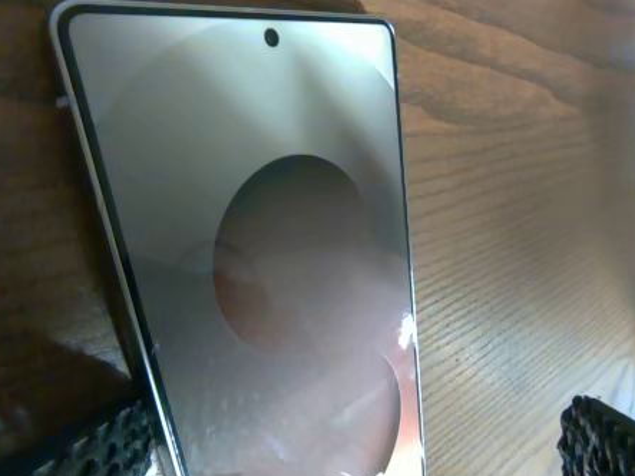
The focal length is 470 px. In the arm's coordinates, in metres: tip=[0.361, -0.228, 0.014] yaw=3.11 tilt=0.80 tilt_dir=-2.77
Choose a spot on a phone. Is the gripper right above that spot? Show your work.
Phone: pixel (232, 101)
Where the gripper would land: (291, 389)
Error right in the picture ≈ -0.013 m
Error up in the picture ≈ 0.064 m
Picture right, in the arm's axes = (cos(yaw), sin(yaw)) = (cos(3.11), sin(3.11)) = (-1.000, 0.032)
Picture up, in the arm's axes = (-sin(yaw), cos(yaw)) = (-0.032, -1.000)
Move = error right × picture right + error up × picture up = -0.013 × (-1.000, 0.032) + 0.064 × (-0.032, -1.000) = (0.011, -0.064) m
Target = tip + move = (0.361, -0.228) + (0.011, -0.064) = (0.372, -0.292) m
Length of the move = √(0.011² + (-0.064)²) = 0.065 m
Lined up (within 0.02 m)? 0.065 ≥ 0.02, so no
